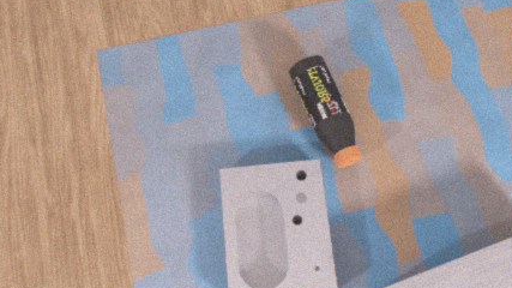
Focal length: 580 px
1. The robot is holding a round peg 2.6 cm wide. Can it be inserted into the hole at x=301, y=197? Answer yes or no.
no
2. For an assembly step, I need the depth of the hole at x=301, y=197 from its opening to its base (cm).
0.6 cm
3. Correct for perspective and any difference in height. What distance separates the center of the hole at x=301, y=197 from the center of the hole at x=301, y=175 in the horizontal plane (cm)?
2.6 cm
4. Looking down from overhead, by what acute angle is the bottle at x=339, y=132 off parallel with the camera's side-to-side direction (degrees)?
69°
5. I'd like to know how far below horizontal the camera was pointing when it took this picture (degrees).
70°
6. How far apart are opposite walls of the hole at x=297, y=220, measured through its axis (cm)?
1.2 cm
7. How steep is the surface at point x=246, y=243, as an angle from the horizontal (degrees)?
0°
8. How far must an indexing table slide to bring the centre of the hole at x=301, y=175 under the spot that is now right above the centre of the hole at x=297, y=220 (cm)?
5.2 cm
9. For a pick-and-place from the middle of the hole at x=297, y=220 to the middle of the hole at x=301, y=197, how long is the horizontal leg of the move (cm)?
2.6 cm
